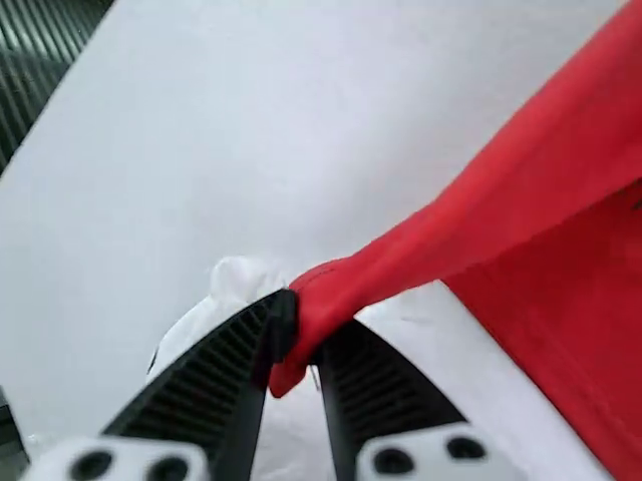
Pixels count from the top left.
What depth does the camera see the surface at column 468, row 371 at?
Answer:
The camera is 21.7 centimetres from the surface at column 468, row 371.
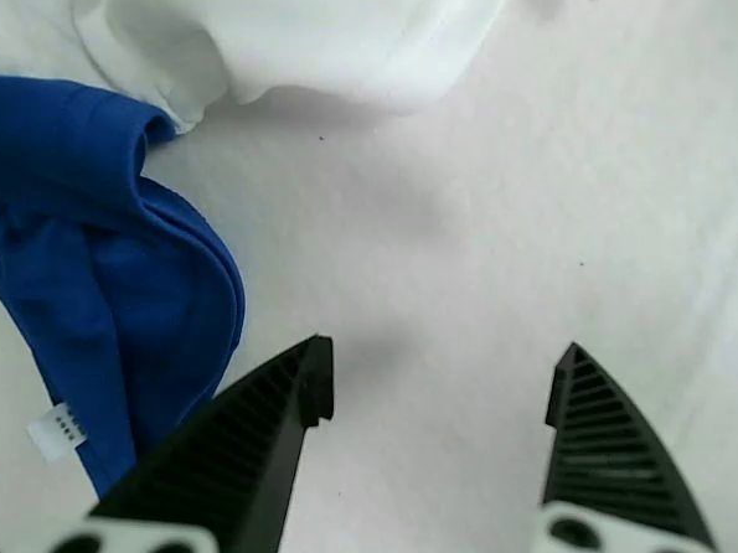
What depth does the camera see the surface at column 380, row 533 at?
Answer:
The camera is 18.7 centimetres from the surface at column 380, row 533.
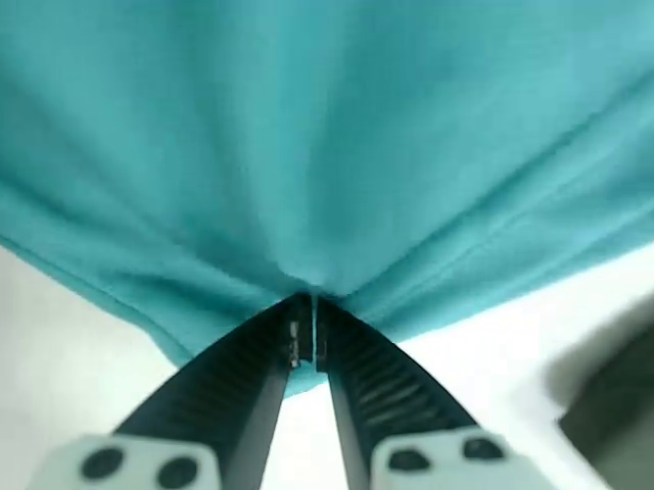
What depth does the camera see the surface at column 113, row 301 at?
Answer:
The camera is 13.8 centimetres from the surface at column 113, row 301.
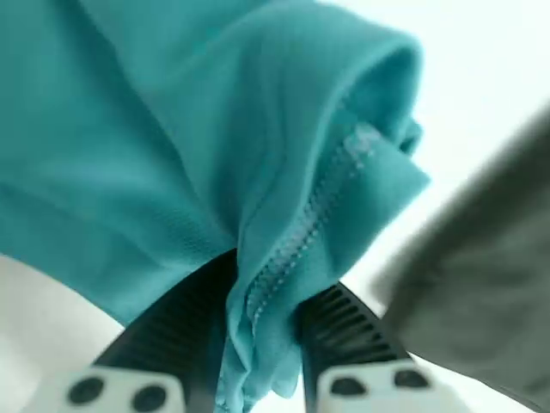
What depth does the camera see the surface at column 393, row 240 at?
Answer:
The camera is 19.2 centimetres from the surface at column 393, row 240.
